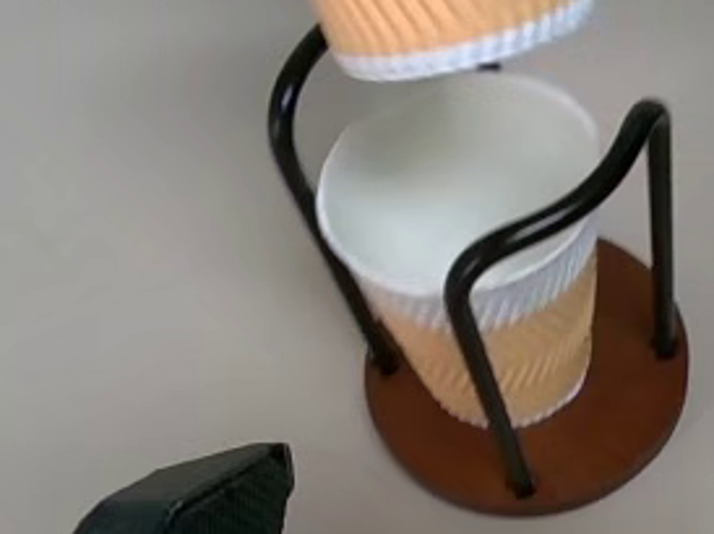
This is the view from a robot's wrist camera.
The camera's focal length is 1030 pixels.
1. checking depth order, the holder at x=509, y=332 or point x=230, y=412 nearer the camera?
The holder at x=509, y=332.
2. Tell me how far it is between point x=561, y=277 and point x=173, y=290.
192 millimetres.
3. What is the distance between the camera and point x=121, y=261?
408 millimetres.
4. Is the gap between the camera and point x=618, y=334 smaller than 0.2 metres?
No.
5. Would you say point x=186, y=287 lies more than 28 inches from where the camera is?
No.
